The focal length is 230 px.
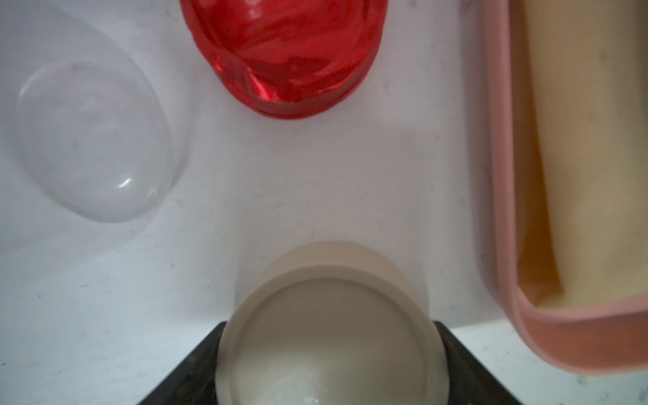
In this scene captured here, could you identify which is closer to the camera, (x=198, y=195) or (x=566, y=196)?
(x=566, y=196)

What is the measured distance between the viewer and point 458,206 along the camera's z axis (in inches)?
3.49

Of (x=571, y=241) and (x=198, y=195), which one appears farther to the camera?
(x=198, y=195)

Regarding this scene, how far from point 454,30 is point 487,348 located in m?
0.12

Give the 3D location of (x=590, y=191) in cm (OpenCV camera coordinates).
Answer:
(7.8, -0.3, 6.7)

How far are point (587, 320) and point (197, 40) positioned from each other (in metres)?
0.17

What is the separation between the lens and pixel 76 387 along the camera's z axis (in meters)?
0.11

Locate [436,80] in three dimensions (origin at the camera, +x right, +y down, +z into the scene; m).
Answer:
(0.039, -0.040, 0.080)

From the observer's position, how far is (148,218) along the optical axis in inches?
3.66

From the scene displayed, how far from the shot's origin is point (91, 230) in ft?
0.31

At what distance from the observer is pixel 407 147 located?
0.279 feet

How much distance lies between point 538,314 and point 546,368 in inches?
1.32

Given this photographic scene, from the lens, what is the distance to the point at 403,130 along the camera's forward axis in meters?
0.08

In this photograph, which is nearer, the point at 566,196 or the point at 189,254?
the point at 566,196

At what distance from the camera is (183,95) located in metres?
0.08

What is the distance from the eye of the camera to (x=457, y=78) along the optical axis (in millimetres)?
80

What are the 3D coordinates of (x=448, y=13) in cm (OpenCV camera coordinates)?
(4.1, -5.9, 7.6)

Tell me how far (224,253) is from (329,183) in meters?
0.05

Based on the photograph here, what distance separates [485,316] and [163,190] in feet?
0.45

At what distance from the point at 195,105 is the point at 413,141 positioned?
7.9cm

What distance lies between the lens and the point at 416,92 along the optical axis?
0.08 metres
